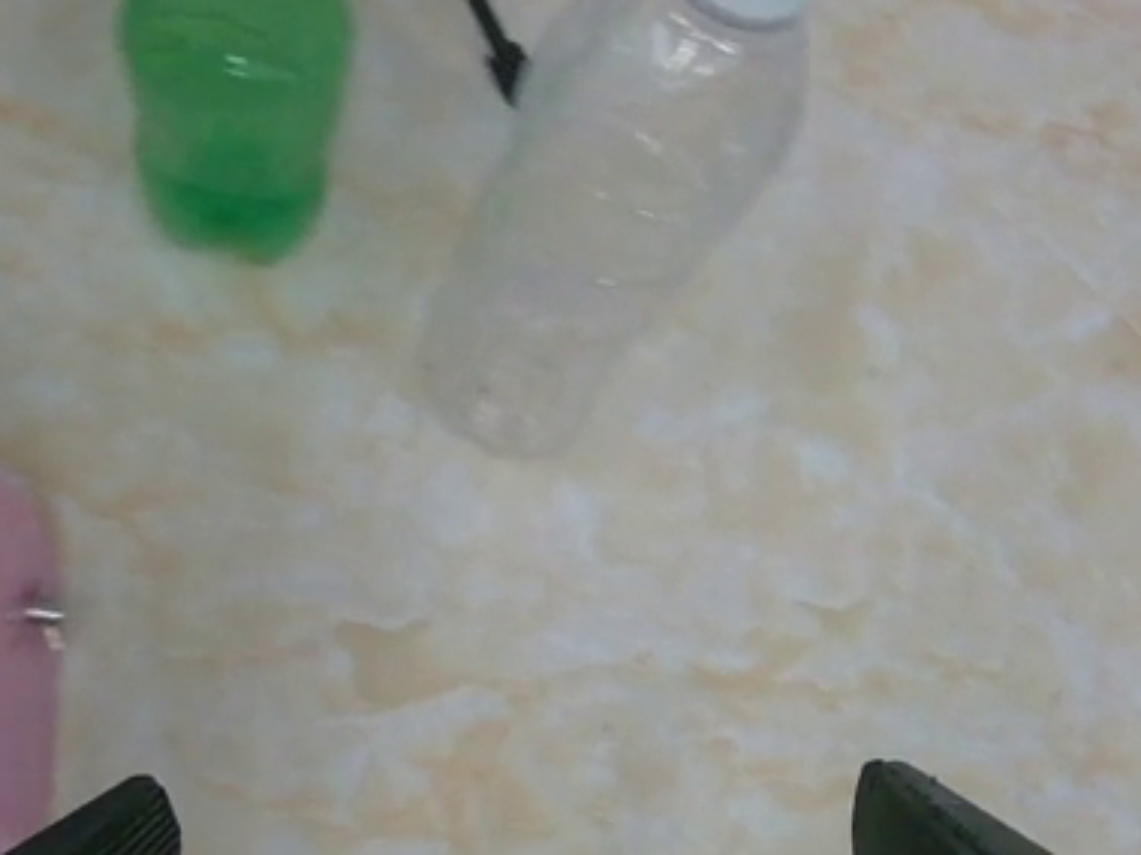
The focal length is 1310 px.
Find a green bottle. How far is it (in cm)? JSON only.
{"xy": [236, 31], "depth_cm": 31.6}
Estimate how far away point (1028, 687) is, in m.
0.441
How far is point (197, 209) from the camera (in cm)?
38.8
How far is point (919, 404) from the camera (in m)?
0.460
